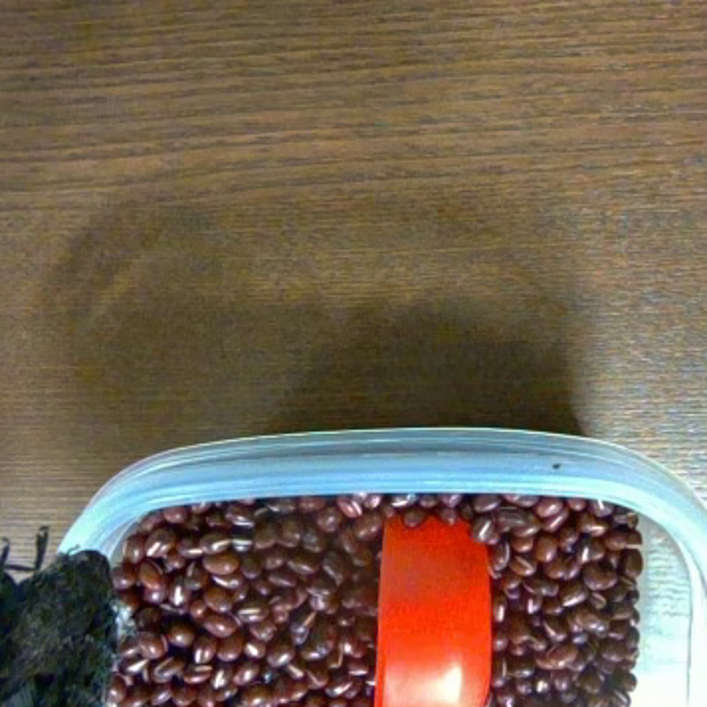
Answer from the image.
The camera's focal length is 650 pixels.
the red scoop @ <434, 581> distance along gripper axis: 5.1 cm.
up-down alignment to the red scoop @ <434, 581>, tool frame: Down: 4.8 cm.
